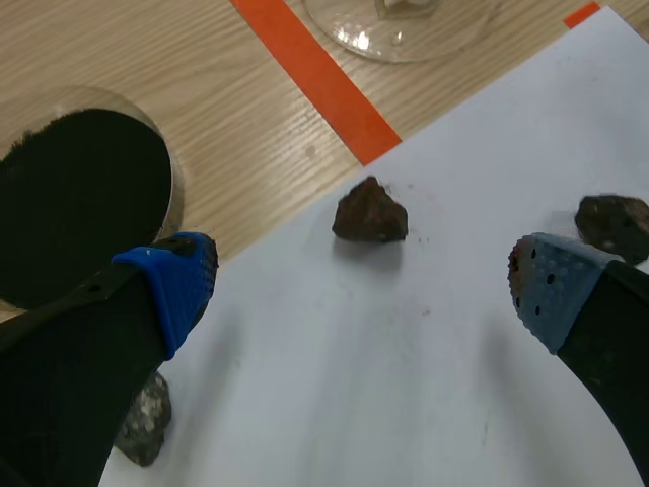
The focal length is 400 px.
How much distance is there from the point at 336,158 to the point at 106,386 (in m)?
0.114

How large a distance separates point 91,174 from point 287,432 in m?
0.122

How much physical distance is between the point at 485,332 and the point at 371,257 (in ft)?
0.159

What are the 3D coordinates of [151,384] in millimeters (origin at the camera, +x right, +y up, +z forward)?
(-56, -42, 125)

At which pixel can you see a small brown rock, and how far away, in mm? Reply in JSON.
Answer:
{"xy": [371, 210], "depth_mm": 133}

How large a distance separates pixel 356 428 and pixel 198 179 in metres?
0.109

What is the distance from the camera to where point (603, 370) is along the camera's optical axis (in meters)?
0.083

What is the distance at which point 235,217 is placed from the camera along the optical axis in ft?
0.502

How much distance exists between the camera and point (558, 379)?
0.451 feet

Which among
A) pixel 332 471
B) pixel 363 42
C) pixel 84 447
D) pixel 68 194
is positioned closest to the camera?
pixel 84 447

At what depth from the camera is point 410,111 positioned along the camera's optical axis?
165 mm

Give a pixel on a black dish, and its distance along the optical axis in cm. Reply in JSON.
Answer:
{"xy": [81, 194], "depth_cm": 15.2}

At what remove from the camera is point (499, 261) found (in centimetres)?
14.8

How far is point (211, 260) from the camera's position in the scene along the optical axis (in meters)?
0.114

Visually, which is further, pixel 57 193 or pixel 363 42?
pixel 363 42

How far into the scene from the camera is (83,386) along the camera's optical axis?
2.77 inches

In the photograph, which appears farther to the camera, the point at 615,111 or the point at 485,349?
the point at 615,111

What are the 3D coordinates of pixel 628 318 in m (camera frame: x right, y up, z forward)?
(0.058, -0.013, 0.076)

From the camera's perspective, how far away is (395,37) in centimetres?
17.4

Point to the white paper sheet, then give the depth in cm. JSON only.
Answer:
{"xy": [407, 385], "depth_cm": 13.7}

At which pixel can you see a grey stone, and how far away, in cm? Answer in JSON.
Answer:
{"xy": [141, 416], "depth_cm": 11.8}
